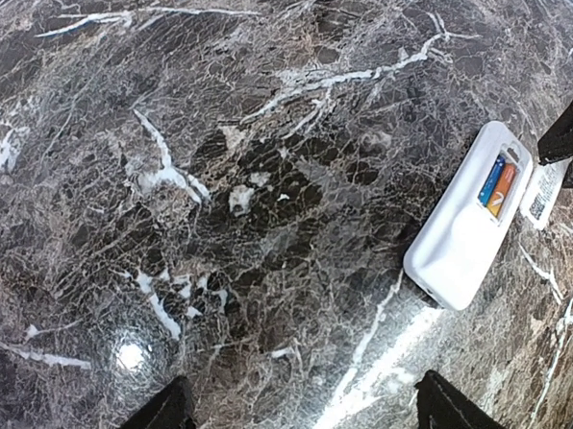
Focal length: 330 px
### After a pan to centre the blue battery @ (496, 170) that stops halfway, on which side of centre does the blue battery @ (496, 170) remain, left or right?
right

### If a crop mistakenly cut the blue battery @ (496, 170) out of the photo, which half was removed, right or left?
right

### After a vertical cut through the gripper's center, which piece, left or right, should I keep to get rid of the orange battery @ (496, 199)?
left

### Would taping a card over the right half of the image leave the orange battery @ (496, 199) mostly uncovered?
no

